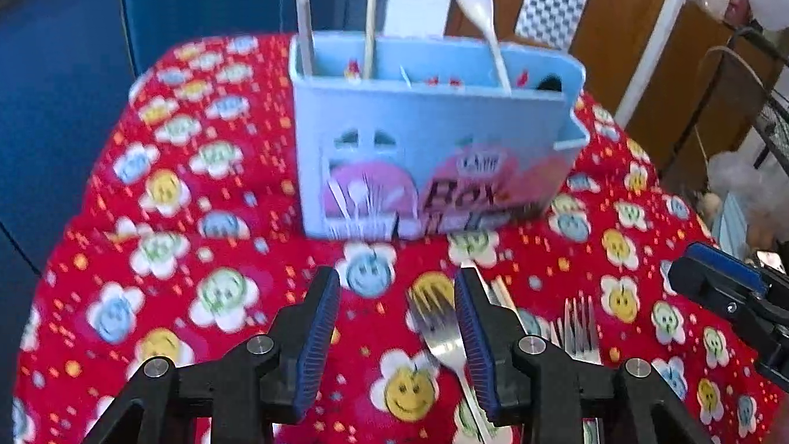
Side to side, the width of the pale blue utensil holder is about 12.5 centimeters.
